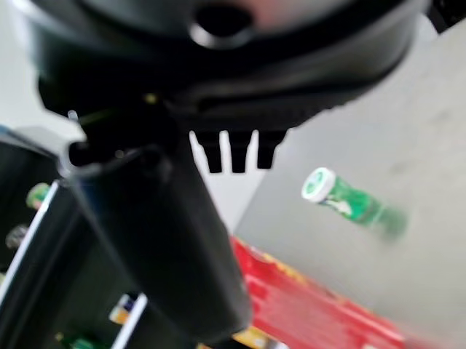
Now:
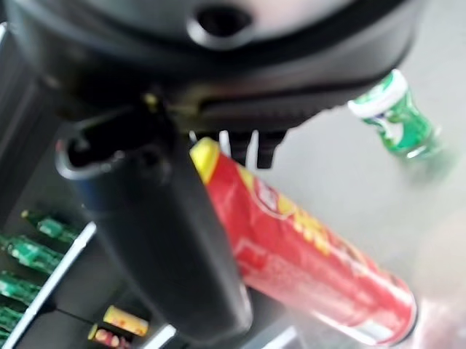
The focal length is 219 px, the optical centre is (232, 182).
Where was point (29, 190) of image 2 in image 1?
[64, 309]
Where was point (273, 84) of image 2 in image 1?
on the gripper
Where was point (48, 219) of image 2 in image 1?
[79, 338]
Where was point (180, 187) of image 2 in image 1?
on the gripper
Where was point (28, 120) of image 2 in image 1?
[71, 243]
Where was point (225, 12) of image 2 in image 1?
on the gripper
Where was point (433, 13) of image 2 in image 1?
[365, 112]
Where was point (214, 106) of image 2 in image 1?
on the gripper
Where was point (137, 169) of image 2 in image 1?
on the gripper
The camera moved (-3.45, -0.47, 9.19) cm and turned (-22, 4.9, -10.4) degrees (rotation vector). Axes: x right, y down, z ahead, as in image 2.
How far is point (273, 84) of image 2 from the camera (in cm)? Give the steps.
Same point in image 1: it moves with the camera, so can't triangulate
Depth by eye ≈ 5.0 cm
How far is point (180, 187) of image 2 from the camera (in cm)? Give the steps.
Same point in image 1: it moves with the camera, so can't triangulate
Depth by eye ≈ 6.4 cm
